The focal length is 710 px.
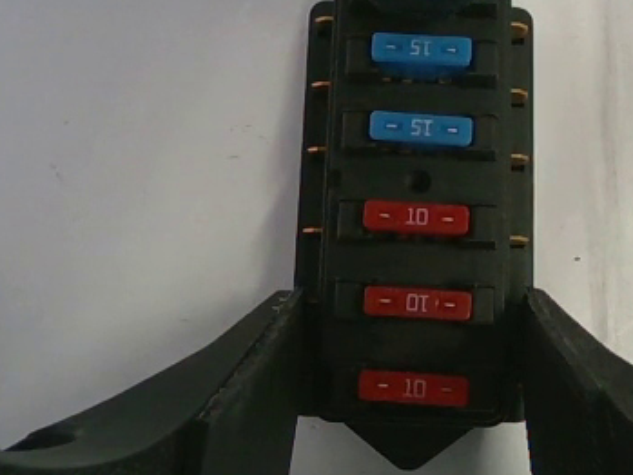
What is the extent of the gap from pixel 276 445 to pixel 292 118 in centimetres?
8.2

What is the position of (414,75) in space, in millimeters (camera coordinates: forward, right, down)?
(139, 20, -32)

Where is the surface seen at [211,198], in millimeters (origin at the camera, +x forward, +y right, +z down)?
(171, -24, -9)

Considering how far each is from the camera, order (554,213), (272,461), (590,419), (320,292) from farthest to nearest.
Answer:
1. (554,213)
2. (320,292)
3. (272,461)
4. (590,419)

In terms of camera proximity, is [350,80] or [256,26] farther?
[256,26]

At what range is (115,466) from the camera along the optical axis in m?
0.064

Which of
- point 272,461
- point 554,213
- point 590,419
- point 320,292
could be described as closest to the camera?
point 590,419

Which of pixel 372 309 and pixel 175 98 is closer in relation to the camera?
pixel 372 309

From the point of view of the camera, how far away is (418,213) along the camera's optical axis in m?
0.131

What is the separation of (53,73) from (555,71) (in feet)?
0.400

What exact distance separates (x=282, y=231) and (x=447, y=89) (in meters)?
0.053

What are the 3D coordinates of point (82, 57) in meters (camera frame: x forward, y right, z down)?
(0.180, -0.056, -0.044)

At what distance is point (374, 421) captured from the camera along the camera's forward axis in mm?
133

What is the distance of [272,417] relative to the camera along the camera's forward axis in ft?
0.377

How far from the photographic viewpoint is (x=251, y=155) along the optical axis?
0.563 ft

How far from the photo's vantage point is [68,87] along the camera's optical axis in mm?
179

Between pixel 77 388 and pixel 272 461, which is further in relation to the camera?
pixel 77 388

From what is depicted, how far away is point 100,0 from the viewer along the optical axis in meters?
0.181

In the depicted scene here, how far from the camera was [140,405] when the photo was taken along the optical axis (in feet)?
0.285

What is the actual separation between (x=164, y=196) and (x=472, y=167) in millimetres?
75

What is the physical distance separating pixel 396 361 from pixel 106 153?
0.292ft

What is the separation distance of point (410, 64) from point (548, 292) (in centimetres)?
6.3

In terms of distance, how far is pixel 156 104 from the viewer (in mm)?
176
